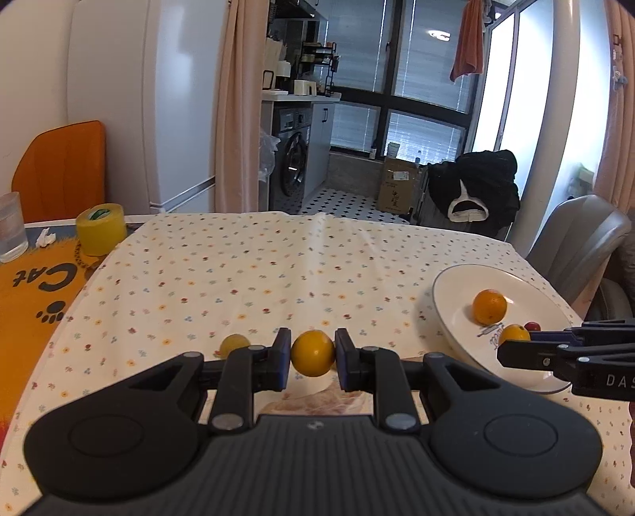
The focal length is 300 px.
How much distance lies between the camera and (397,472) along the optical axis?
0.142ft

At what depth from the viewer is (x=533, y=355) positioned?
0.446 ft

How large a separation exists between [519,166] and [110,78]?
69.66 inches

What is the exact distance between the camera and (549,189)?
0.947m

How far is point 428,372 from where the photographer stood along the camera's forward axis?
8.6 cm

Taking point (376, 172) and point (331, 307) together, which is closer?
point (331, 307)

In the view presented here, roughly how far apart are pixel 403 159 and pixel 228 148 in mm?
1988

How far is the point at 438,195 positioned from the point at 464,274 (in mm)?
899

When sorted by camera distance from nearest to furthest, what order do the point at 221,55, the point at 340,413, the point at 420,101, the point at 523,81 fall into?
1. the point at 340,413
2. the point at 221,55
3. the point at 523,81
4. the point at 420,101

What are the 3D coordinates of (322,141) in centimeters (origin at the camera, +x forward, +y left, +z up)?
(235.4, -6.3, 104.5)

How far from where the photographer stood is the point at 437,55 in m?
1.979

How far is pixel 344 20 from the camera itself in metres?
2.082

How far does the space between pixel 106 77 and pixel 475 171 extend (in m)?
1.422

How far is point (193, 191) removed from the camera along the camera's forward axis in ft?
3.252

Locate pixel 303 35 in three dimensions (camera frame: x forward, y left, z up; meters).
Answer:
(2.128, 0.104, 2.124)

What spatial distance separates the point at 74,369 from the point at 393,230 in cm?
49.2

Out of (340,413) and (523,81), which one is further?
(523,81)

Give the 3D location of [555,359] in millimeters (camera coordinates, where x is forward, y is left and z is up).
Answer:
(120, -137, -53)

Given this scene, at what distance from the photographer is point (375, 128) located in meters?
2.536

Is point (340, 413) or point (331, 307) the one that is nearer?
point (340, 413)

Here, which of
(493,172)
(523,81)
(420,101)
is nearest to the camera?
(493,172)

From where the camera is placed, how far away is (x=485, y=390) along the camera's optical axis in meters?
0.065

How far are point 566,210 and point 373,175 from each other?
190.6 cm
